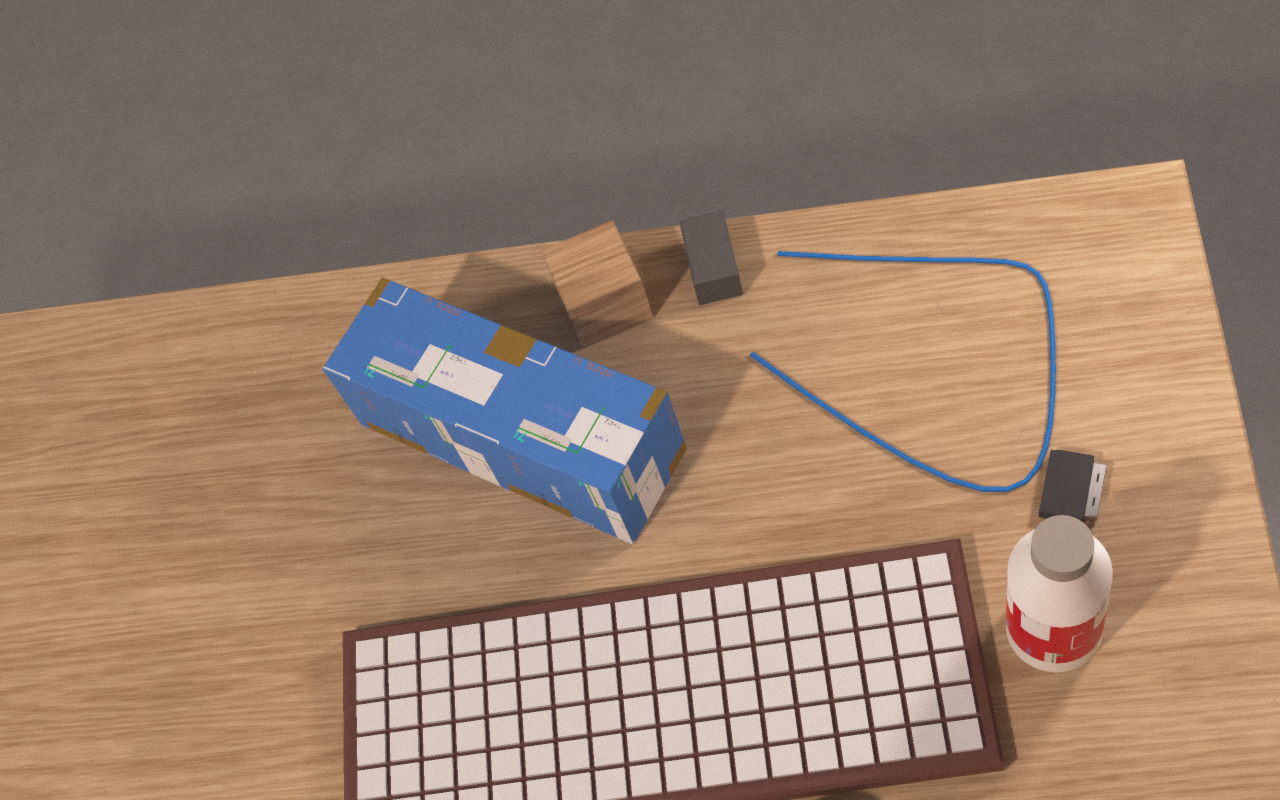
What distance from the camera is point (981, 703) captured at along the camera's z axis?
36.27 inches

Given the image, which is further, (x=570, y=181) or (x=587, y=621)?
(x=570, y=181)

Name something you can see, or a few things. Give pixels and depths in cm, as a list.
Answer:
- bottle (1057, 595): 85.7 cm
- box (509, 408): 98.3 cm

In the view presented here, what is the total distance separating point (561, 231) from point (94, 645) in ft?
3.494

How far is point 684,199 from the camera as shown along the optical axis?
201.5 cm

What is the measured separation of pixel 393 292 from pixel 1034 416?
0.384m

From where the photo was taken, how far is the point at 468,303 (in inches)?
43.79

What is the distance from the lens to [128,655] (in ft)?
3.404

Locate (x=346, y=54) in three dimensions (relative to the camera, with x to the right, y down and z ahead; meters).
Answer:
(-0.373, -0.439, 2.208)

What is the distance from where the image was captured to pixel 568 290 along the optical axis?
1046 mm

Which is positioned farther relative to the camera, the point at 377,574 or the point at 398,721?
the point at 377,574

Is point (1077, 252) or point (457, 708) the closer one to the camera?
point (457, 708)

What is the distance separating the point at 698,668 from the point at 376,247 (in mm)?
1204

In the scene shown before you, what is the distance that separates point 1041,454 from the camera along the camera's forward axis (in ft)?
3.257

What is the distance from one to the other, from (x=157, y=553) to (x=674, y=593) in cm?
32.8

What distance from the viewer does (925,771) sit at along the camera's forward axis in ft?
2.985

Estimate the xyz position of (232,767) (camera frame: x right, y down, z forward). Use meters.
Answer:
(-0.233, 0.210, 0.993)

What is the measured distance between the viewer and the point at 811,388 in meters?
1.041
